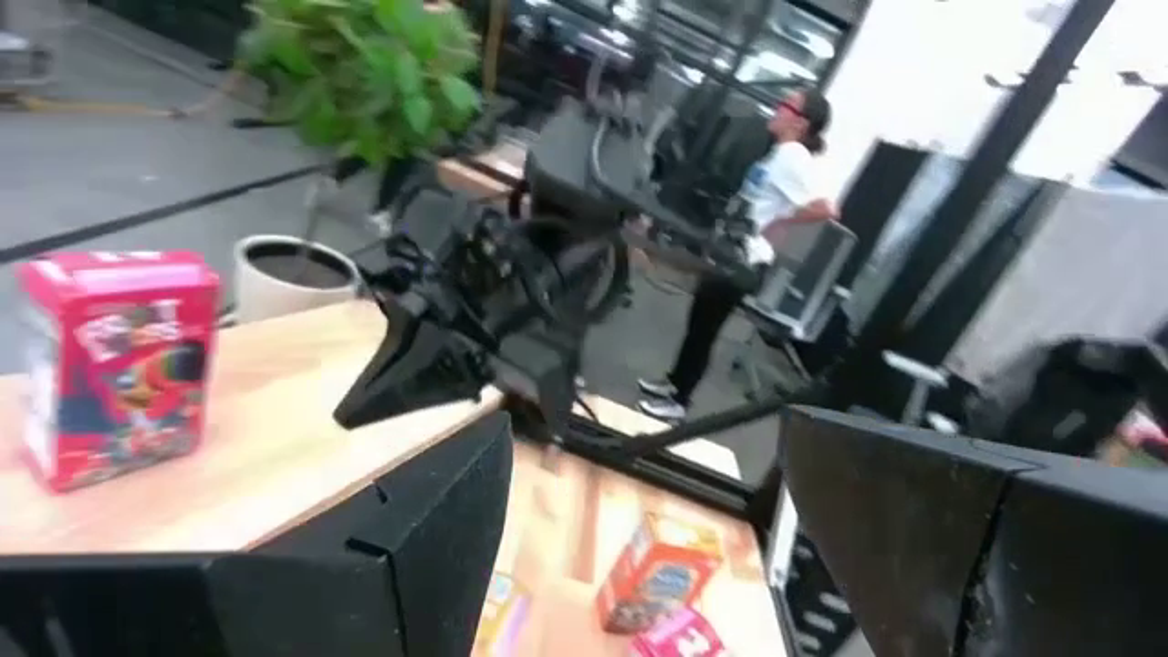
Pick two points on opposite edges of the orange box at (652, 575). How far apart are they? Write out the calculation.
Actual size: about 8.2 cm
Endpoints: (621, 556), (692, 601)
Size in the image = sqrt((692 - 621)^2 + (601 - 556)^2) = 84 px
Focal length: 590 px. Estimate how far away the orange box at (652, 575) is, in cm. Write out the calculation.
Depth = focal length * actual size / size in the image = 590 * 8.2 / 84 = 57.6 cm
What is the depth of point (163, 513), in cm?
33.0
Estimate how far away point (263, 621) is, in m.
0.039
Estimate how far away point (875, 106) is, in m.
3.664
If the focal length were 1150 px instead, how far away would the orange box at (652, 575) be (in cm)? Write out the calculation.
Depth = focal length * actual size / size in the image = 1150 * 8.2 / 84 = 112.3 cm
